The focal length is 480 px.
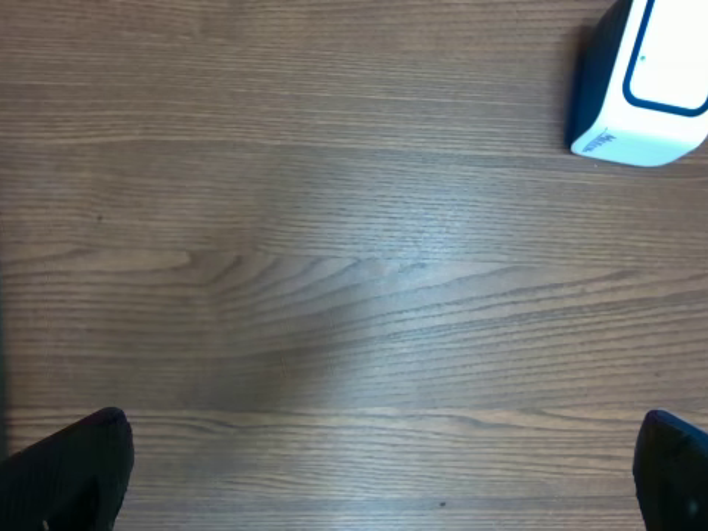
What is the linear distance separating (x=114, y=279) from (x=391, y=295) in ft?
0.710

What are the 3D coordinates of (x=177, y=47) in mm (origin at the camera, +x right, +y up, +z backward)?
(-140, 173, -386)

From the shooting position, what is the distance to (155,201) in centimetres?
38.1

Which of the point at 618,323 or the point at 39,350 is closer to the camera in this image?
the point at 39,350

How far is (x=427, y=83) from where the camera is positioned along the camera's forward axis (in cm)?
39.7

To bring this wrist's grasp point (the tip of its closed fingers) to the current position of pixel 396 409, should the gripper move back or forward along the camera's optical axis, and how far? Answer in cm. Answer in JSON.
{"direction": "forward", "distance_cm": 29.2}

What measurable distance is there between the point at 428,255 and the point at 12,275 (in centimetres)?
32.1

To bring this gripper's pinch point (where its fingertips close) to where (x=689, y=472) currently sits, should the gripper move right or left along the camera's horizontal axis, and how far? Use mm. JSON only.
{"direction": "right", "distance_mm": 49}

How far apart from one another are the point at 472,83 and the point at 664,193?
7.74 inches

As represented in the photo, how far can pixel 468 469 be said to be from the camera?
1.278ft

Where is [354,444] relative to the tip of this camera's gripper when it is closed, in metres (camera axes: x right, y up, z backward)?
(-0.003, -0.110, -0.289)

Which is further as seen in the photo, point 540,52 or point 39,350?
point 540,52

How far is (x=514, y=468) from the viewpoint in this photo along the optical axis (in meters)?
0.392

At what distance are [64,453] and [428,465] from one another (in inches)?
13.90

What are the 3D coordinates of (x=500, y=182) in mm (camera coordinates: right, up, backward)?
(124, 70, -399)

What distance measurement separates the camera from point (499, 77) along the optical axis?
1.317 ft

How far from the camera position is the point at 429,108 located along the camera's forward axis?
0.397 meters

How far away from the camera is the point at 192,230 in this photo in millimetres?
382

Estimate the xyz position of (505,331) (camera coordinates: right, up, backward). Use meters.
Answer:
(0.127, -0.055, -0.395)

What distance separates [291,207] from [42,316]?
0.206 metres

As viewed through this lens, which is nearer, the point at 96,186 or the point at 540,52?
the point at 96,186

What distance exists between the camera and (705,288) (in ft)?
1.336

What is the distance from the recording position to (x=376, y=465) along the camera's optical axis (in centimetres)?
38.5

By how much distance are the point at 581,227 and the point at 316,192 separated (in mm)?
228

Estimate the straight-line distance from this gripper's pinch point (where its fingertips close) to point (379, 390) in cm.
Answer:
30.0
